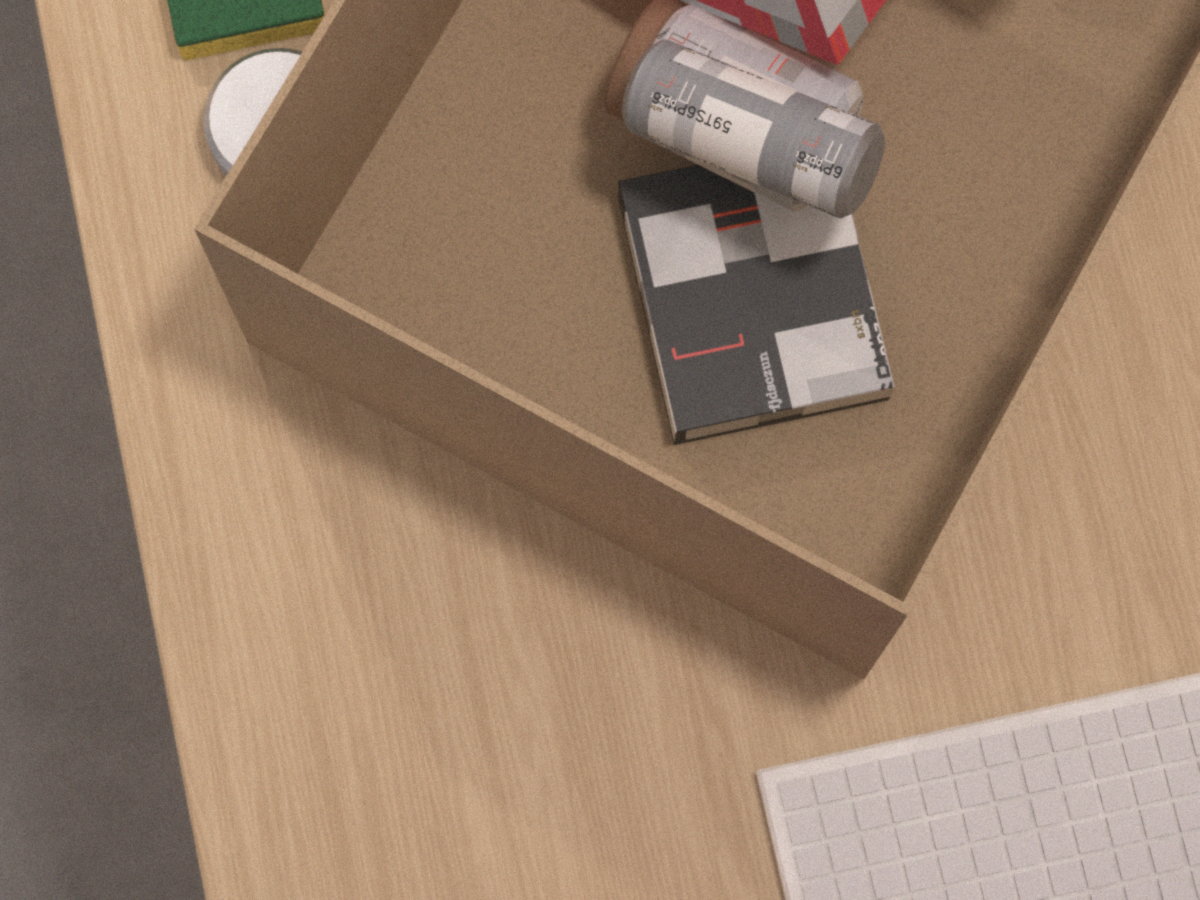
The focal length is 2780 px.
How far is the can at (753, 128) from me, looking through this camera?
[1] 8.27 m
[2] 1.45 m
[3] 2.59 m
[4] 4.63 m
[2] 1.45 m
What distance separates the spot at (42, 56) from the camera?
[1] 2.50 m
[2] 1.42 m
[1] 2.50 m
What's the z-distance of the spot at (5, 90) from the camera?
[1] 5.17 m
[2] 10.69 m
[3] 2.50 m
[3] 2.50 m
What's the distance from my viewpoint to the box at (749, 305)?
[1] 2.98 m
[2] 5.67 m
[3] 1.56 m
[3] 1.56 m
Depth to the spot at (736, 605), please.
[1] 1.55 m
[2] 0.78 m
[1] 1.55 m
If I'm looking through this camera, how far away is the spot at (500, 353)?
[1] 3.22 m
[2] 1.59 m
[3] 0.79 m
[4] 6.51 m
[2] 1.59 m
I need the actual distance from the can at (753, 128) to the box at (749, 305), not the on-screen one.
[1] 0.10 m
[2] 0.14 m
[2] 0.14 m
